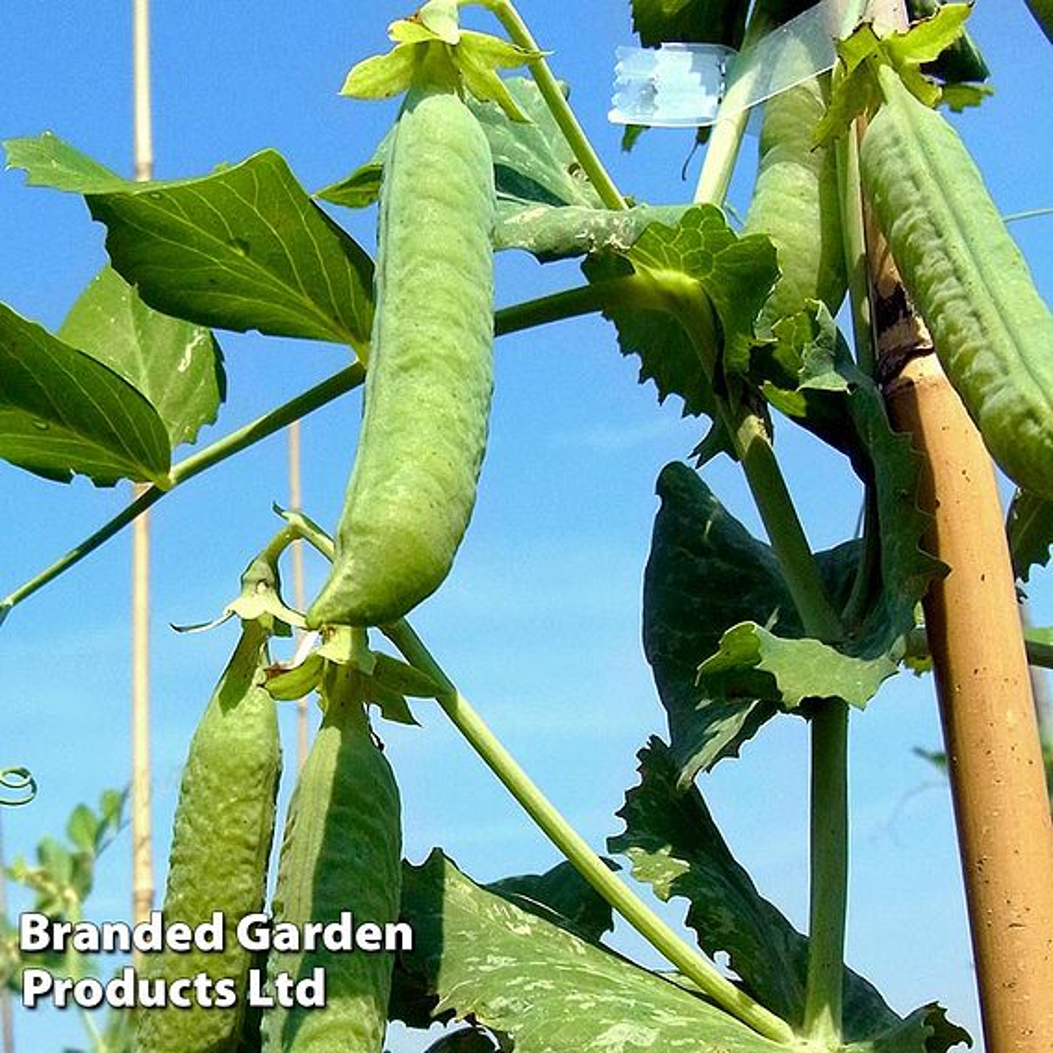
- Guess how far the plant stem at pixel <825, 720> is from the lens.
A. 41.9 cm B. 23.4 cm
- A. 41.9 cm
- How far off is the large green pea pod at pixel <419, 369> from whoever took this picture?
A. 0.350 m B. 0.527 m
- A. 0.350 m
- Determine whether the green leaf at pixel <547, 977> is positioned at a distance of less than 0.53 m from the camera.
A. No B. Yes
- B. Yes
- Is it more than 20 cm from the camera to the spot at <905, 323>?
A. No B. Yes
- B. Yes
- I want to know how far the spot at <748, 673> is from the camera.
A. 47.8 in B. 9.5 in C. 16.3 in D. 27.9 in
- C. 16.3 in
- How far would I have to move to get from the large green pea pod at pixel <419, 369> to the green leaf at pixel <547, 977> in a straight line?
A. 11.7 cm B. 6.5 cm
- A. 11.7 cm
